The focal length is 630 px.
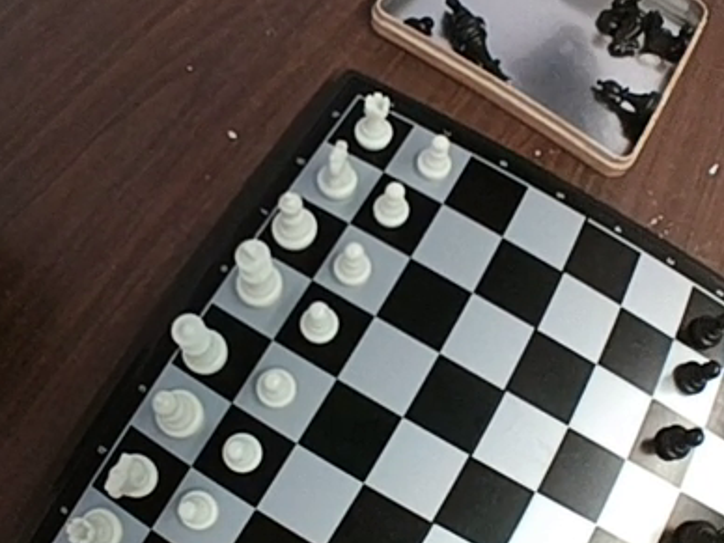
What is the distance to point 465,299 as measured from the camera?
0.273m

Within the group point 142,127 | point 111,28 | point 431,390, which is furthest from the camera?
point 111,28

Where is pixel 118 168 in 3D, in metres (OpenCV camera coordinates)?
(-0.126, -0.054, 0.306)

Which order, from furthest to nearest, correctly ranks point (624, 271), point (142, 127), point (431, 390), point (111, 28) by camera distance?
point (111, 28) → point (142, 127) → point (624, 271) → point (431, 390)

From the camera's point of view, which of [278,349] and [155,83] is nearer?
[278,349]

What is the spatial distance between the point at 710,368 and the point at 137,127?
1.002 feet

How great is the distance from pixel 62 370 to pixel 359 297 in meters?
0.142

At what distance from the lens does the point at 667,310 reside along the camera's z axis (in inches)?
10.86

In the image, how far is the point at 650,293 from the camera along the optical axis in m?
0.278

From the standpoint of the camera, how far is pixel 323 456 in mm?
245

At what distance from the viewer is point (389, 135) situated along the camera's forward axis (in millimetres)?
295

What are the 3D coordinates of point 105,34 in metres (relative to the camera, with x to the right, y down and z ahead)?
(-0.153, -0.143, 0.339)

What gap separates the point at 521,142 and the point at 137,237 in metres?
0.204

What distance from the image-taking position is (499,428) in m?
0.253

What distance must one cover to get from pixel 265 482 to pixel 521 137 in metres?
0.216

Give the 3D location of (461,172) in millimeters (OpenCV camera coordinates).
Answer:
(48, -47, 295)

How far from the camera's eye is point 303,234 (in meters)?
0.273

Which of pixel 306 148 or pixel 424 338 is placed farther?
pixel 306 148

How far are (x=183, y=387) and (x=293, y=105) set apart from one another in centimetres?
15.9

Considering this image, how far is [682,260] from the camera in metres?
0.286

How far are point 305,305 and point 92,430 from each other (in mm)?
107

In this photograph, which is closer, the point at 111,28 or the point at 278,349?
the point at 278,349

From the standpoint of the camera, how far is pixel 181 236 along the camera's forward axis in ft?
0.966
